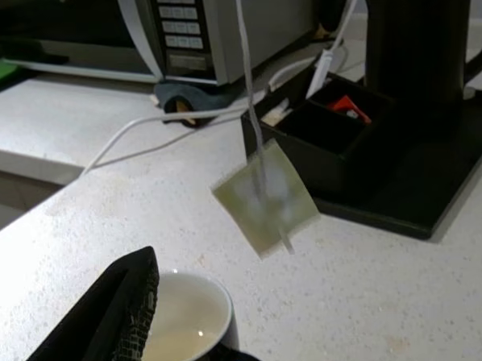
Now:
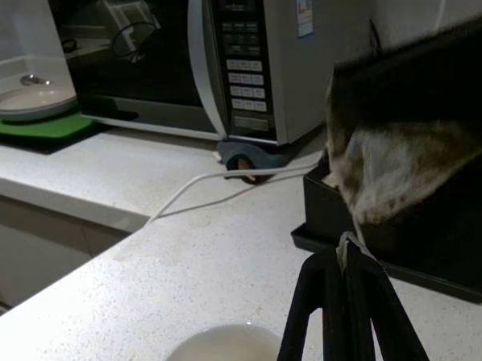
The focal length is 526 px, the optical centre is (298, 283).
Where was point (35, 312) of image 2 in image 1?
out of view
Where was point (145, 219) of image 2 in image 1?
[79, 170]
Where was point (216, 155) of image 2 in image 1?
[153, 98]
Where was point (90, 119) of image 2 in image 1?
[15, 65]
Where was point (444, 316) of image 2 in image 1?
[391, 254]
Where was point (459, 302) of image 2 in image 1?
[406, 240]
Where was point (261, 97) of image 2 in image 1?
[196, 32]
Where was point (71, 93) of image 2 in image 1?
out of view
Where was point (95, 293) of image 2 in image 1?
[27, 251]
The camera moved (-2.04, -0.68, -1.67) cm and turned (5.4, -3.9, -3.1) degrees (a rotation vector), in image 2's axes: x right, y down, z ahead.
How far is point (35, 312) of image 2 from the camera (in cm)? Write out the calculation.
In image 1: out of view, so can't triangulate
Depth ≈ 58.7 cm
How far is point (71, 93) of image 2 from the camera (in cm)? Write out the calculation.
In image 1: out of view, so can't triangulate
Depth ≈ 120.4 cm
